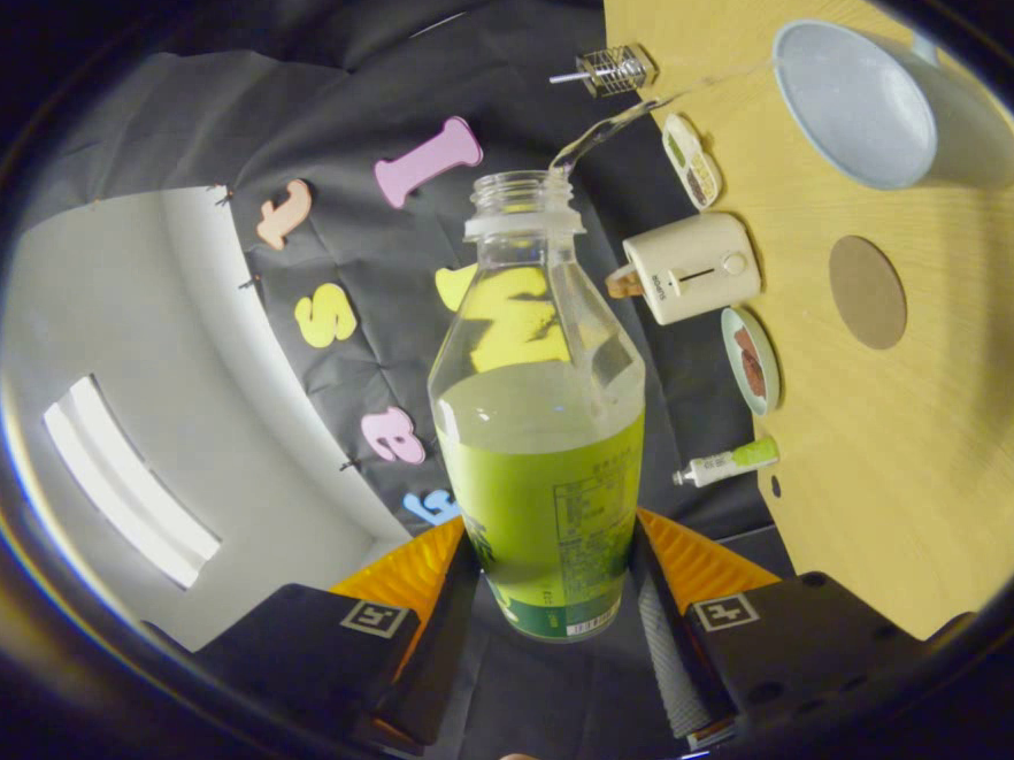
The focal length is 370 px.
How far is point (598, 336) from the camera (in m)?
0.09
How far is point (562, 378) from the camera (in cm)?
8.4
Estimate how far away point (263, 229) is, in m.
0.82
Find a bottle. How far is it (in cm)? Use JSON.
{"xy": [537, 381], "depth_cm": 8.3}
